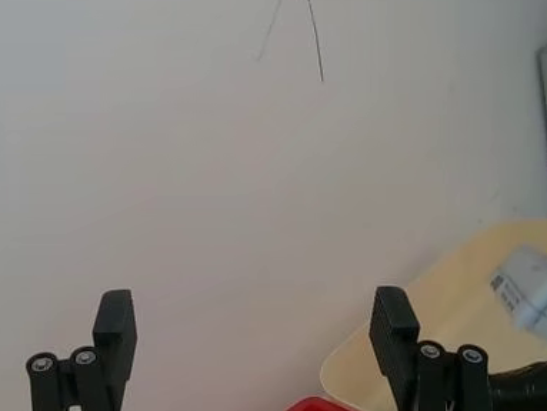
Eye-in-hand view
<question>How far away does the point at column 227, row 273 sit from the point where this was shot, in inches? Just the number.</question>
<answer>20.3</answer>
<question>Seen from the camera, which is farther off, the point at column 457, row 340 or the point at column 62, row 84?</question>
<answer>point at column 457, row 340</answer>
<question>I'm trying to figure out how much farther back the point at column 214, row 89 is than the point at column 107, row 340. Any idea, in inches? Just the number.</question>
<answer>13.7</answer>
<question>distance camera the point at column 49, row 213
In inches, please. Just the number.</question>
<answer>16.3</answer>
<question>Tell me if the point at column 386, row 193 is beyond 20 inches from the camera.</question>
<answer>yes</answer>
